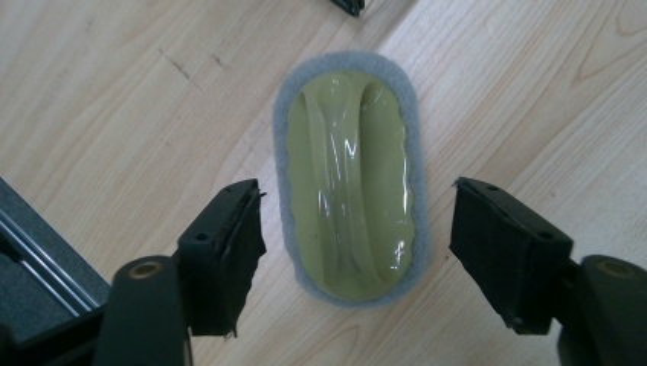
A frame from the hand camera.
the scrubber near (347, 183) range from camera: 15.3 cm
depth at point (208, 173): 21.5 cm
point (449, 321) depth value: 18.9 cm
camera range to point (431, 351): 19.1 cm
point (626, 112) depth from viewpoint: 16.7 cm
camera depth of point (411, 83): 18.9 cm
